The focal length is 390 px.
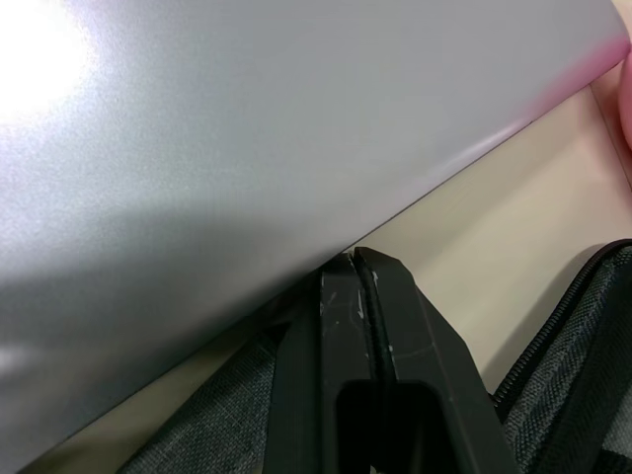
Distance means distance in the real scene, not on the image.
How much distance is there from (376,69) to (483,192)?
2.48 inches

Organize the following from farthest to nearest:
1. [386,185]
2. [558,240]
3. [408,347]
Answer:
1. [558,240]
2. [386,185]
3. [408,347]

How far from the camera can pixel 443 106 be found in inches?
3.75

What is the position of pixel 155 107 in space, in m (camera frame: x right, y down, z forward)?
(-0.030, -0.024, 0.071)

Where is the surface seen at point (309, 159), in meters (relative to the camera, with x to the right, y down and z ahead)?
(-0.002, -0.016, 0.079)

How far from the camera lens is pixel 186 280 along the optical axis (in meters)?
0.069

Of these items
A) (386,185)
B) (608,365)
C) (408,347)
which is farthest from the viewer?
(608,365)

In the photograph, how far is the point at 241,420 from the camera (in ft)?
0.263

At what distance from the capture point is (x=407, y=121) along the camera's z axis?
0.090 m

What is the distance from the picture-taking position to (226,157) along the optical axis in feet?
0.243

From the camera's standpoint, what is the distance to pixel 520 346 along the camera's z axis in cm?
12.2

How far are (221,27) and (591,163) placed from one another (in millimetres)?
161

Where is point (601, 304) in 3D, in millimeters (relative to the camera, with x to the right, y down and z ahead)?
(93, 22, 127)

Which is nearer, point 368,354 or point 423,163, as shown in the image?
point 368,354

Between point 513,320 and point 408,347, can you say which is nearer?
point 408,347

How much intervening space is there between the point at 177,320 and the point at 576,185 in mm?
160

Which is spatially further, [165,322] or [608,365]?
[608,365]

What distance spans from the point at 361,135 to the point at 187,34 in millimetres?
40

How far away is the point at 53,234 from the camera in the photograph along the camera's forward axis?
64 mm

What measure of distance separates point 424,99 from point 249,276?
0.059 m

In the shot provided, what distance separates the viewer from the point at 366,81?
87mm

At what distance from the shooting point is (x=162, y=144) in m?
0.071

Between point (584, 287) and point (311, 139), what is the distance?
0.117 metres
